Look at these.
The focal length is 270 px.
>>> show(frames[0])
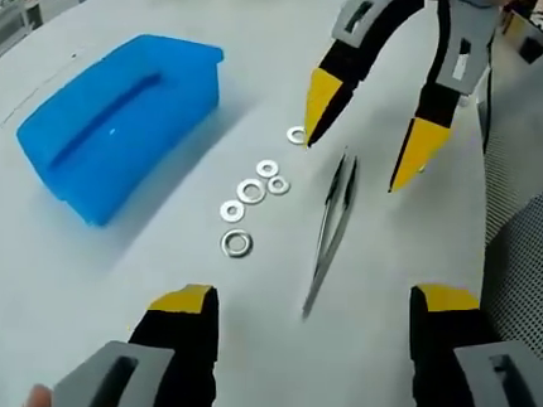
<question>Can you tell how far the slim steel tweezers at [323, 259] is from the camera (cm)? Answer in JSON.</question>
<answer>{"answer_cm": 15.5}</answer>
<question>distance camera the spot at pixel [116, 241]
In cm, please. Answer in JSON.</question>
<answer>{"answer_cm": 15.6}</answer>
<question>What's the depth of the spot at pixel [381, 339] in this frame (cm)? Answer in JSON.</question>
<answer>{"answer_cm": 12.7}</answer>
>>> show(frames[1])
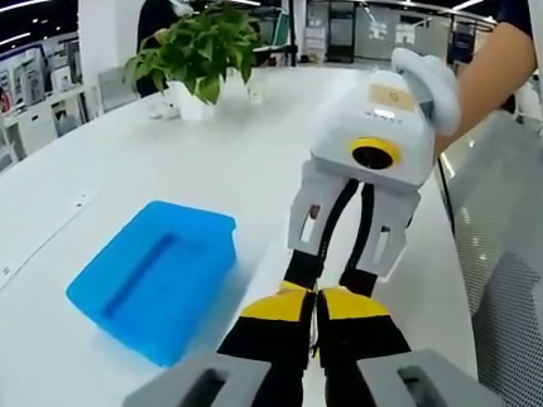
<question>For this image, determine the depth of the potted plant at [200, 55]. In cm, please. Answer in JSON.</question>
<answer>{"answer_cm": 56.9}</answer>
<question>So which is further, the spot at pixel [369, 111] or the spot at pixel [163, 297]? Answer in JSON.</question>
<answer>{"answer": "spot at pixel [163, 297]"}</answer>
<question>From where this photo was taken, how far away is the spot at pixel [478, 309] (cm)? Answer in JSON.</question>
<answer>{"answer_cm": 21.2}</answer>
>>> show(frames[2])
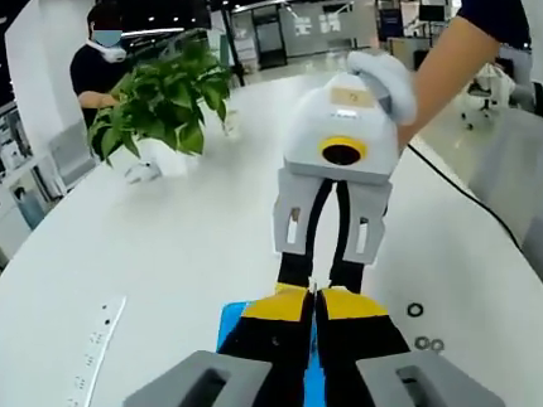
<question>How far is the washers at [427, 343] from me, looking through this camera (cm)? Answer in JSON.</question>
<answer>{"answer_cm": 20.9}</answer>
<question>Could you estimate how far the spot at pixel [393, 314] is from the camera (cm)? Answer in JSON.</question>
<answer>{"answer_cm": 25.2}</answer>
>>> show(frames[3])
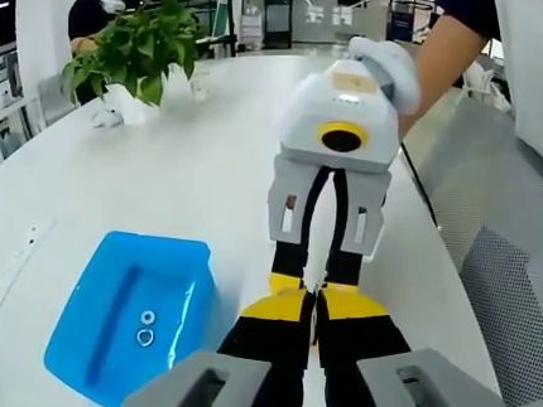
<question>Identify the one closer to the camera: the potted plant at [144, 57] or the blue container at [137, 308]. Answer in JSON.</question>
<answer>{"answer": "blue container"}</answer>
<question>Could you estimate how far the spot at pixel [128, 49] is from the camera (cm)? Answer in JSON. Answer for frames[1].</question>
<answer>{"answer_cm": 228.3}</answer>
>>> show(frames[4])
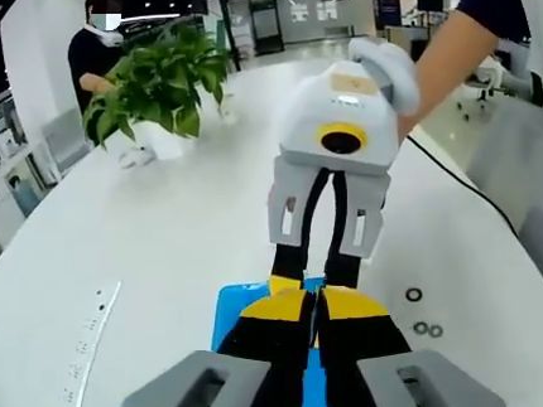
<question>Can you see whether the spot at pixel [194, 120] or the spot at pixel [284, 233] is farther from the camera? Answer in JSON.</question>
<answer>{"answer": "spot at pixel [194, 120]"}</answer>
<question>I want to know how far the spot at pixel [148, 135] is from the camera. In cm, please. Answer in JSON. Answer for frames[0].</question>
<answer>{"answer_cm": 16.7}</answer>
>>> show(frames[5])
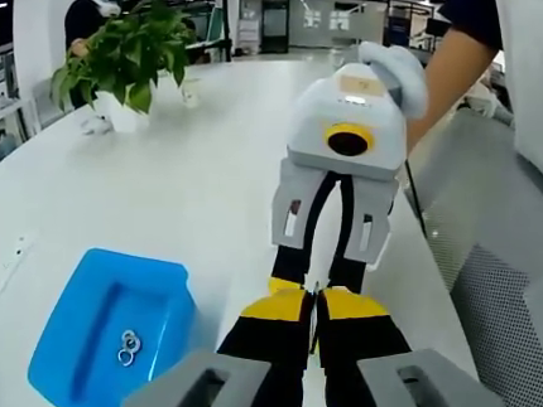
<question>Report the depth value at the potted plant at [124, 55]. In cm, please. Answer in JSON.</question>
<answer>{"answer_cm": 44.4}</answer>
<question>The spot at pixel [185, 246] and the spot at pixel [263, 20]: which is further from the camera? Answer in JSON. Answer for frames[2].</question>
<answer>{"answer": "spot at pixel [263, 20]"}</answer>
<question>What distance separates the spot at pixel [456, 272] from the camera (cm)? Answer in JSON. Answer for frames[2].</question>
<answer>{"answer_cm": 26.0}</answer>
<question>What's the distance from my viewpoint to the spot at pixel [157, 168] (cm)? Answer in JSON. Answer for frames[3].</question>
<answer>{"answer_cm": 44.7}</answer>
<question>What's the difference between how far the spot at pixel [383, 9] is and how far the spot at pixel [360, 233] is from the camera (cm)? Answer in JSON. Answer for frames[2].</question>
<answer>{"answer_cm": 412.3}</answer>
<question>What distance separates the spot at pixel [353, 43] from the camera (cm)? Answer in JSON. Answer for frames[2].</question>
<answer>{"answer_cm": 488.1}</answer>
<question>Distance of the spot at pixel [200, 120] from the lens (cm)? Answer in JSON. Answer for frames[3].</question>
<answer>{"answer_cm": 62.4}</answer>
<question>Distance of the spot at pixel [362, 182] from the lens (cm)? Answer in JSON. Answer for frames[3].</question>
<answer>{"answer_cm": 18.2}</answer>
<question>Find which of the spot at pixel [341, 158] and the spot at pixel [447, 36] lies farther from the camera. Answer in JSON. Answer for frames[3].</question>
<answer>{"answer": "spot at pixel [447, 36]"}</answer>
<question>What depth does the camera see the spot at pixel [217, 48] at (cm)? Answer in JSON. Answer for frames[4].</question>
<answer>{"answer_cm": 56.9}</answer>
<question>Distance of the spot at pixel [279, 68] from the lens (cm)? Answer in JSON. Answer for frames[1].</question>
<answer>{"answer_cm": 164.4}</answer>
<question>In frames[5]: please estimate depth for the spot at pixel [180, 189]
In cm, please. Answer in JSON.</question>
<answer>{"answer_cm": 40.6}</answer>
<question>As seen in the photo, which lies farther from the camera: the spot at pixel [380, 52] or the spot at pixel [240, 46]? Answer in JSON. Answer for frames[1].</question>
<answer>{"answer": "spot at pixel [380, 52]"}</answer>
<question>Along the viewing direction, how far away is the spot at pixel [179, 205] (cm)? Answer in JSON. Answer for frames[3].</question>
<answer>{"answer_cm": 36.3}</answer>
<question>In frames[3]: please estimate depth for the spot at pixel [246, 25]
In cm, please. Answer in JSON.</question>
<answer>{"answer_cm": 496.5}</answer>
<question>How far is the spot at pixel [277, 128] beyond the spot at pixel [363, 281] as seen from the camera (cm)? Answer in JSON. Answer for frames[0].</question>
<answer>{"answer_cm": 6.5}</answer>
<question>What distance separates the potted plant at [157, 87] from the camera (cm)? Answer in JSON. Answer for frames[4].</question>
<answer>{"answer_cm": 49.0}</answer>
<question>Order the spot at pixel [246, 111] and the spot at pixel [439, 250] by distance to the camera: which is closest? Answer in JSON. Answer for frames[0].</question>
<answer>{"answer": "spot at pixel [439, 250]"}</answer>
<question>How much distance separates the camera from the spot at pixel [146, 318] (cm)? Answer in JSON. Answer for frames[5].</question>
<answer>{"answer_cm": 22.7}</answer>
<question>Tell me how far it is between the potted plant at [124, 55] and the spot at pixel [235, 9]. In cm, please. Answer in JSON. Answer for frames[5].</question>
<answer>{"answer_cm": 584.5}</answer>
